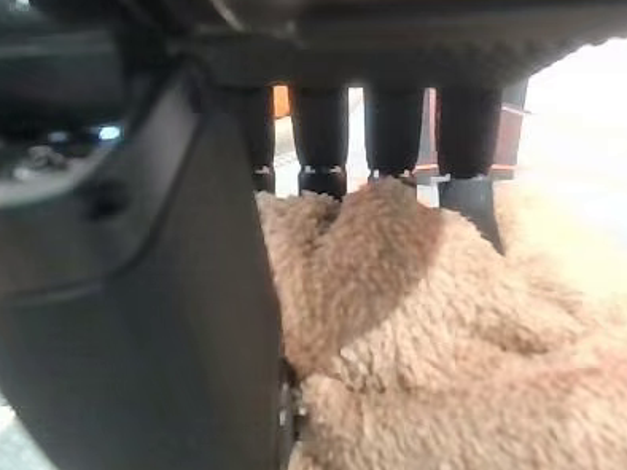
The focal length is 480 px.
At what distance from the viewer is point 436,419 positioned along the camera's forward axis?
0.238ft

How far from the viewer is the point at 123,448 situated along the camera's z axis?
2.60 inches

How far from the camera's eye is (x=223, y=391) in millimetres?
67

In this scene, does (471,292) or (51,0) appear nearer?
(51,0)

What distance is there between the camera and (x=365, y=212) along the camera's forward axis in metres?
0.089

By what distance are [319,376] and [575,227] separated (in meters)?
0.060

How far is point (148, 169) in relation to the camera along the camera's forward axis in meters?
0.051

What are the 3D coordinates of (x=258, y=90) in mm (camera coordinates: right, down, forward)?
(-11, -31, 101)

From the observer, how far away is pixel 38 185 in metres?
0.049

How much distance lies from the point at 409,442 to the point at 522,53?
6.0cm

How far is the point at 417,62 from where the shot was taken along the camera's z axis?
7.0 cm

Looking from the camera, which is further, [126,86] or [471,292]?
[471,292]

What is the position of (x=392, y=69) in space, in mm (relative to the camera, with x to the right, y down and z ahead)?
(12, -26, 73)

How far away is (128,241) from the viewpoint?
5.2 cm

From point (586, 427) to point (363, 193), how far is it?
2.13 inches

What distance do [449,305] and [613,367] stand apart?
0.025 metres

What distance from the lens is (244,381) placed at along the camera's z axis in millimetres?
69

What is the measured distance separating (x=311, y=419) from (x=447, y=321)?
1.11 inches

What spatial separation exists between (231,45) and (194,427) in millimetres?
50

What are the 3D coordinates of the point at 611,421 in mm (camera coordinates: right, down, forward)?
(42, 26, 65)
